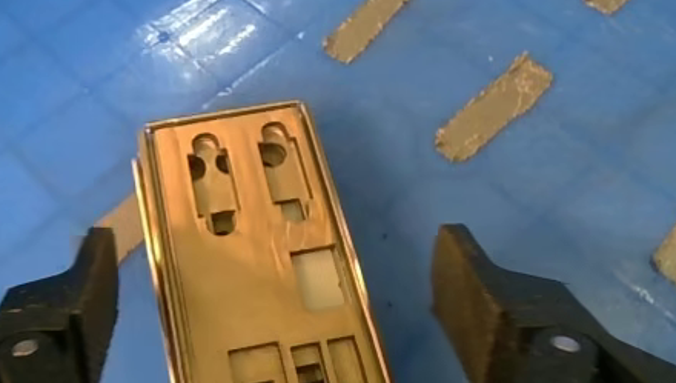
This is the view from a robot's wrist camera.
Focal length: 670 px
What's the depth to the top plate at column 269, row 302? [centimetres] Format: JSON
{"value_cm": 16}
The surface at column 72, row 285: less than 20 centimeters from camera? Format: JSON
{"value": true}
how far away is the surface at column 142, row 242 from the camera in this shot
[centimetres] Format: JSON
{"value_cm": 18}
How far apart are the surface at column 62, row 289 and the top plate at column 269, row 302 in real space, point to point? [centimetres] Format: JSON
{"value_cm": 5}
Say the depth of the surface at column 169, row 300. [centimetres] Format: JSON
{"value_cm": 16}
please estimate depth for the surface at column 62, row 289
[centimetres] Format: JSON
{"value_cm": 12}
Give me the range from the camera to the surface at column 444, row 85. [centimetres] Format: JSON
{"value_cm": 22}
